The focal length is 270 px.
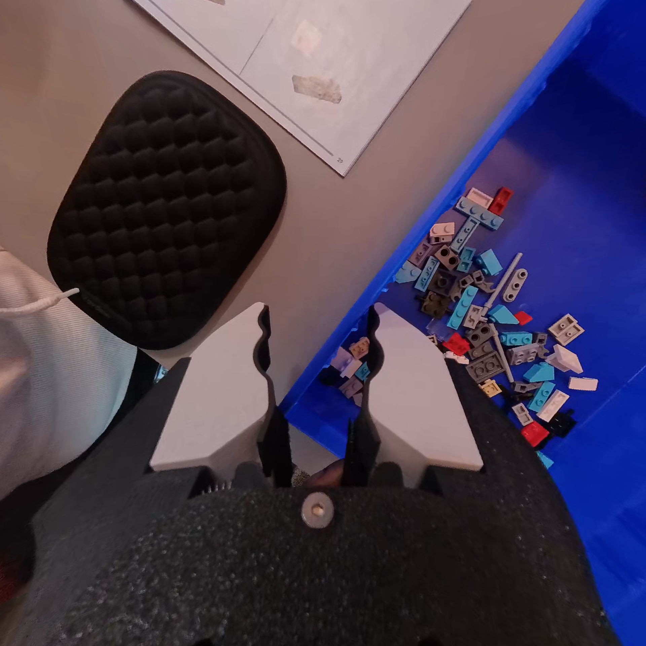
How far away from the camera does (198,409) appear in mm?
73

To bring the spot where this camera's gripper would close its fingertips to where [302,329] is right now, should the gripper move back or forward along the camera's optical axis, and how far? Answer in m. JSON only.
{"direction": "forward", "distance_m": 0.066}

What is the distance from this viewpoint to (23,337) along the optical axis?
20.9 cm

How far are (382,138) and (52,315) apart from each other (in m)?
0.289

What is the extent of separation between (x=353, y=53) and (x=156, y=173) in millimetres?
150

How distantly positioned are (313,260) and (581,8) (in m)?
0.157

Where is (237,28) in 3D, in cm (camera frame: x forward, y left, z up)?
(17.8, 5.6, 19.4)

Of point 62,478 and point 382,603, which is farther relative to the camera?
point 62,478

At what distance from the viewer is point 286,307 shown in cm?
20.8

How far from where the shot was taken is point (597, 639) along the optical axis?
4.0 centimetres

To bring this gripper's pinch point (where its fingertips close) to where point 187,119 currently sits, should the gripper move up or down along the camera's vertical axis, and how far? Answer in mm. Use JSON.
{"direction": "up", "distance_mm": 121}

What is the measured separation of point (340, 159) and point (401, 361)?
158 mm

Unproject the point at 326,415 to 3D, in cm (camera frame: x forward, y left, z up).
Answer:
(19.3, -0.3, -6.6)

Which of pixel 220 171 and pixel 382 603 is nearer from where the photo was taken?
pixel 382 603

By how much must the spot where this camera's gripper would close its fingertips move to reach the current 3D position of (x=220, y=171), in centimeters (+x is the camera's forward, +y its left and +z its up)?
(3.1, 6.4, 9.0)

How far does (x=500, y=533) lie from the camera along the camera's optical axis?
0.165 feet

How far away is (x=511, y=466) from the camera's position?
0.062 m

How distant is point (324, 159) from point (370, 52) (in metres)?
0.069

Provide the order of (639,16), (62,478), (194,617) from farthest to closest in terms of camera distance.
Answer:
(62,478), (639,16), (194,617)

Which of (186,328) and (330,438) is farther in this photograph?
(186,328)

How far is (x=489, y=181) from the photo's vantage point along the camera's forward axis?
0.180 metres

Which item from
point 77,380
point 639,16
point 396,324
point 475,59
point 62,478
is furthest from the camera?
point 62,478

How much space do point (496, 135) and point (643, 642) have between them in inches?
9.77

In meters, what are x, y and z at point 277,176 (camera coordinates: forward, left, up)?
(0.180, 0.030, 0.097)

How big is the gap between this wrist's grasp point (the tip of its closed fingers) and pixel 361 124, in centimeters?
13.4

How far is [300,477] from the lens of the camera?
0.770ft

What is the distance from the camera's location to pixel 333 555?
0.146ft
